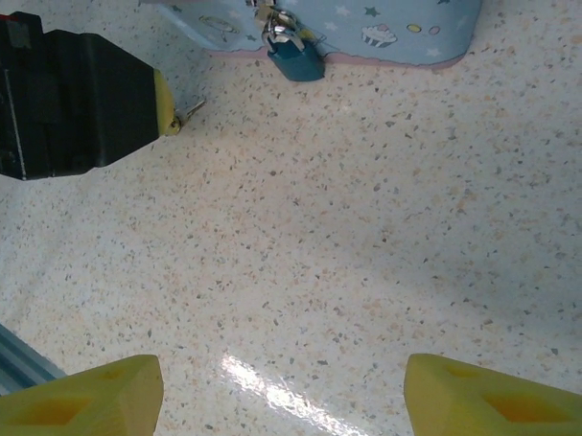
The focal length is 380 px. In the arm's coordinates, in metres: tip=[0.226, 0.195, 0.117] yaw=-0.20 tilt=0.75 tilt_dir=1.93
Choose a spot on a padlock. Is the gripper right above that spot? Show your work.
Padlock: at (295, 57)
Going straight down, the gripper lands at: (376, 332)
Error right in the picture ≈ -0.028 m
Error up in the picture ≈ 0.142 m
Picture right, in the arm's axes = (cos(yaw), sin(yaw)) = (cos(-0.20), sin(-0.20)) = (0.980, -0.199)
Picture up, in the arm's axes = (-sin(yaw), cos(yaw)) = (0.199, 0.980)
Move = error right * picture right + error up * picture up = -0.028 * (0.980, -0.199) + 0.142 * (0.199, 0.980) = (0.001, 0.145) m
Goal = tip + move = (0.226, 0.195) + (0.001, 0.145) = (0.227, 0.340) m
Distance to move = sqrt(0.001^2 + 0.145^2) = 0.145 m
Lined up (within 0.02 m)? 0.145 >= 0.02, so no
